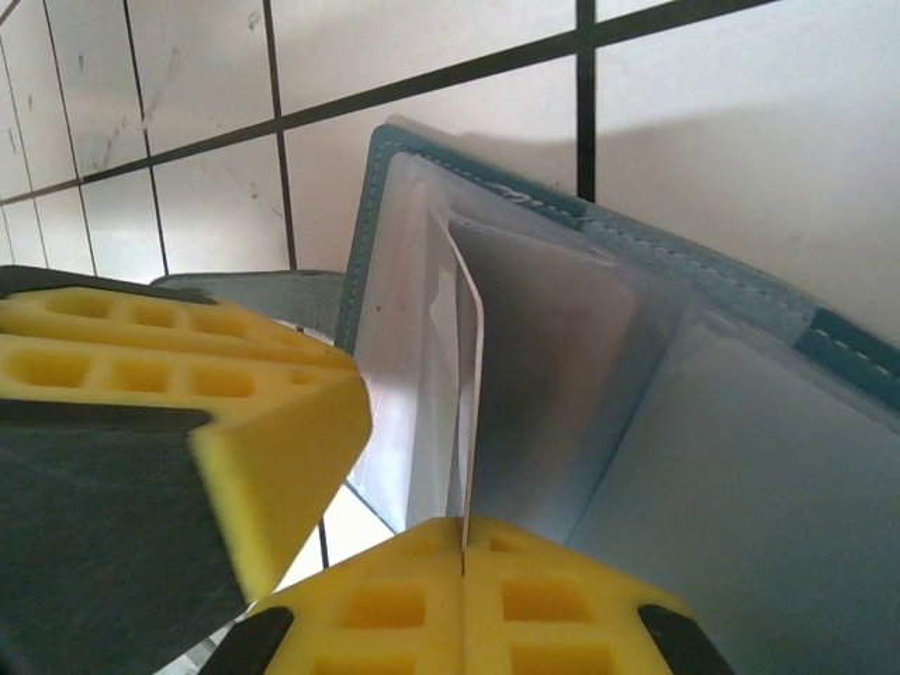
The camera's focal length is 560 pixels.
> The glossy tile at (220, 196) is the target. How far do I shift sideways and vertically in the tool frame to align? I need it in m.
0.08 left, then 0.03 up
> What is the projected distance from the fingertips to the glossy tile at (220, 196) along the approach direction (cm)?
13
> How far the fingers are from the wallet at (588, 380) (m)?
0.04
